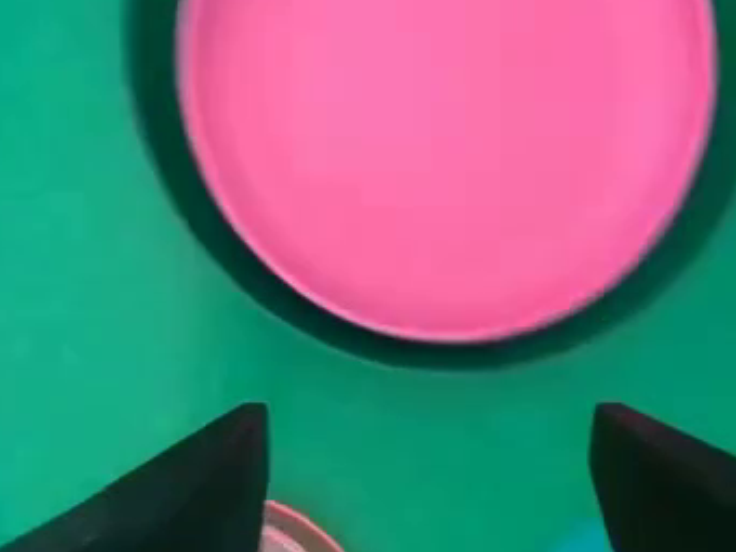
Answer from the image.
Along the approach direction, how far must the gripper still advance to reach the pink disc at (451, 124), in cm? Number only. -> 19.6
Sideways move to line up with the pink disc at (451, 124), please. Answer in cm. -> 2.3 right
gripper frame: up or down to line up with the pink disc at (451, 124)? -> up
